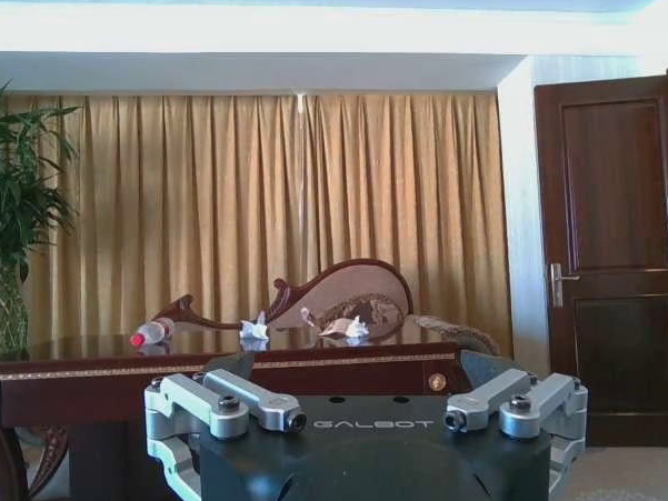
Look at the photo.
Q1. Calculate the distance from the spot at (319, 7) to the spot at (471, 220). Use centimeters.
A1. Around 185.7 centimeters, point to point.

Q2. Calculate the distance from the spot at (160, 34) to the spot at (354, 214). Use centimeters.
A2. Around 169.8 centimeters, point to point.

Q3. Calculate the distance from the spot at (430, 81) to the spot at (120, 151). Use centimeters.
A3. Around 227.0 centimeters, point to point.

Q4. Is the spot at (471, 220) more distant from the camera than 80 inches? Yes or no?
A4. yes

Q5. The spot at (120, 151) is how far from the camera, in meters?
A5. That's 3.177 meters.

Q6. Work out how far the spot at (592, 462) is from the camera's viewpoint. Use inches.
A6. Roughly 81.8 inches.

